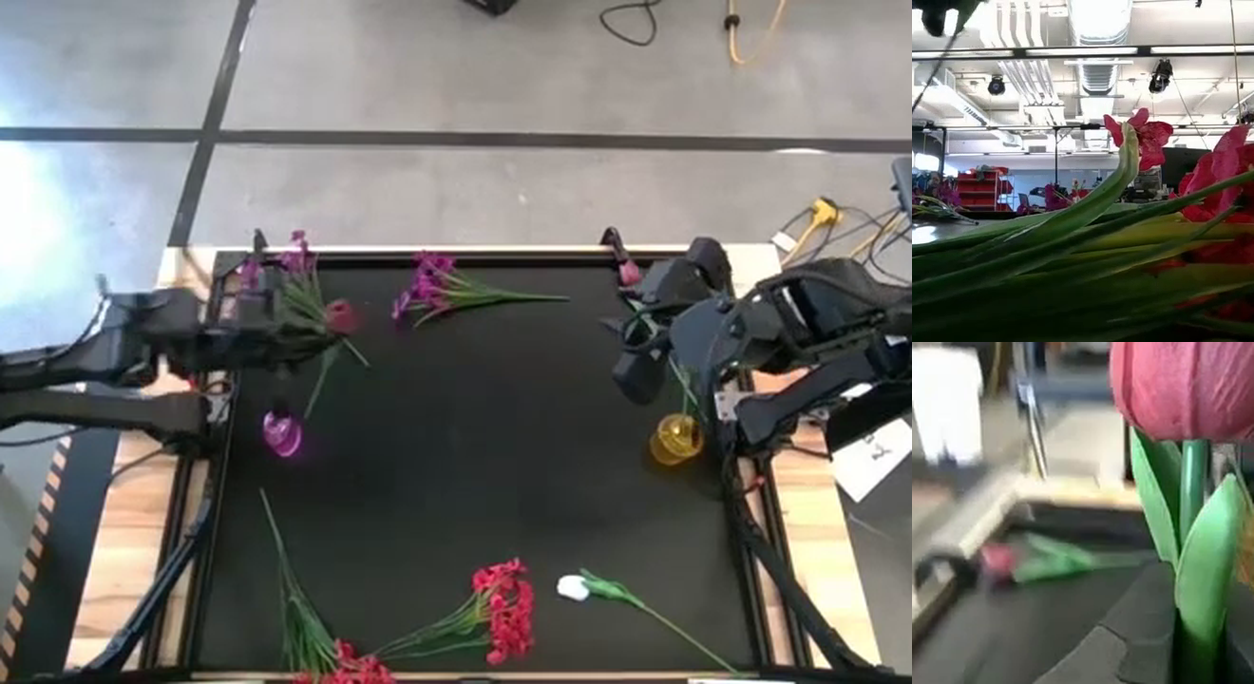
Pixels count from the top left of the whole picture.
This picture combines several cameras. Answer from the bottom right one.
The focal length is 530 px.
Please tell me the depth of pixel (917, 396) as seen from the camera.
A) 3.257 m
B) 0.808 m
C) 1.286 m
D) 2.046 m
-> A) 3.257 m
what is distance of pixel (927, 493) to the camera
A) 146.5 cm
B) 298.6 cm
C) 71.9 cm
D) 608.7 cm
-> B) 298.6 cm
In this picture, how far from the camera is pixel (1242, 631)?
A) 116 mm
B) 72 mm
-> B) 72 mm
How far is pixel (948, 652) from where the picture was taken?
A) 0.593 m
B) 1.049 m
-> A) 0.593 m
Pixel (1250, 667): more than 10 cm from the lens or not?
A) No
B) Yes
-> A) No
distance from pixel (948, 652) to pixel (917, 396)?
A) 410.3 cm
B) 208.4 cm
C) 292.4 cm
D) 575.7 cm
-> C) 292.4 cm
